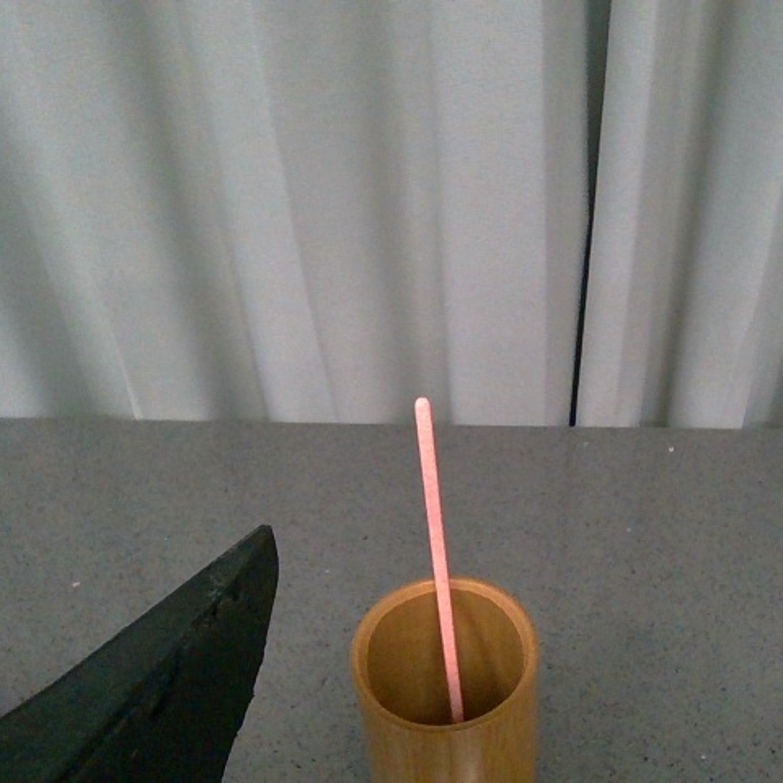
gripper advance to level with the holder at (439, 694):
5.4 inches
tool-frame planar TCP move to the holder at (439, 694):
1.1 inches left; 8.9 inches down
